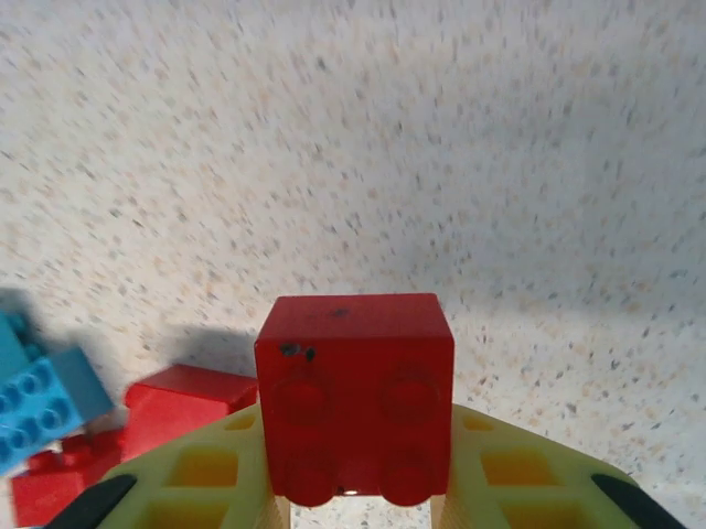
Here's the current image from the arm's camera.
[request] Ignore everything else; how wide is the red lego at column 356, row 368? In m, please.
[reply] 0.03 meters
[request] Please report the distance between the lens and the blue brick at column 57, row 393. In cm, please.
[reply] 17 centimeters
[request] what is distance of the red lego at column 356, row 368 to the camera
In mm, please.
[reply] 65 millimeters
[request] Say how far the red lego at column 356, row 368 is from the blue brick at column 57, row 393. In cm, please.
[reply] 17 centimeters
